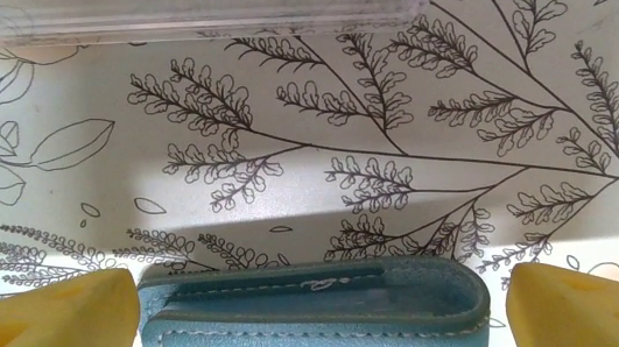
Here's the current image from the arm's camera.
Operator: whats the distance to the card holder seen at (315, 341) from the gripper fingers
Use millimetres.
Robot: 10 millimetres
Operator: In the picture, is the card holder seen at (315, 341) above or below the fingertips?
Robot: below
